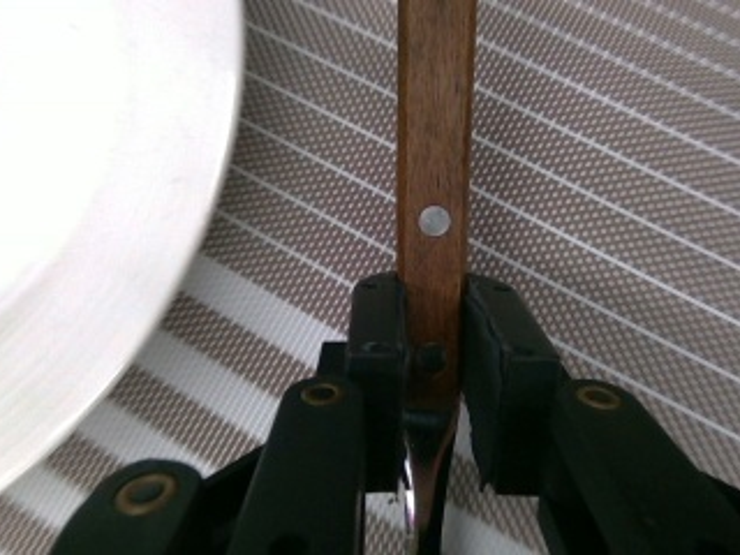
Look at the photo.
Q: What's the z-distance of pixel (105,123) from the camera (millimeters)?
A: 137 mm
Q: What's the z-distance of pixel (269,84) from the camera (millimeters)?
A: 145 mm
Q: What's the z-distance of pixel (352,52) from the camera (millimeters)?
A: 144 mm
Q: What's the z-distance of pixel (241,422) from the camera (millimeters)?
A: 132 mm
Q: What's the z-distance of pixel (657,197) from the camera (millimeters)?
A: 132 mm
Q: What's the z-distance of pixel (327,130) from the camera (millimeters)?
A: 141 mm
